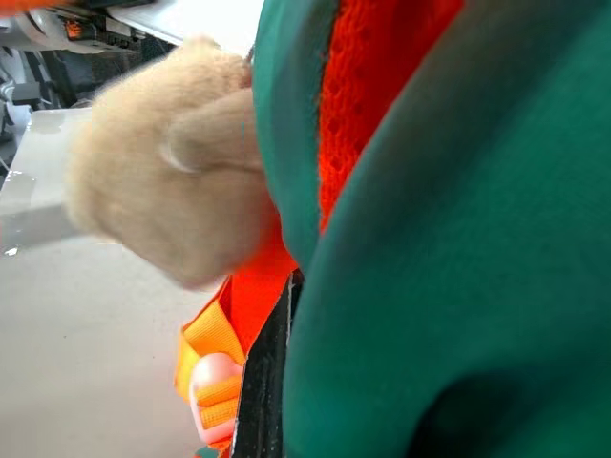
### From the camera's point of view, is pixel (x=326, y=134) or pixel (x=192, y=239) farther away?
pixel (x=192, y=239)

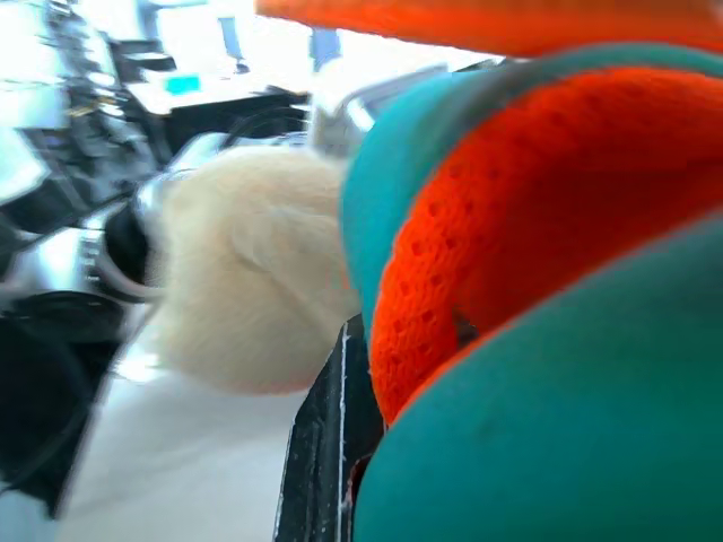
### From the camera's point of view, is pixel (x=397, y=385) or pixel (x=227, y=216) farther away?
pixel (x=227, y=216)

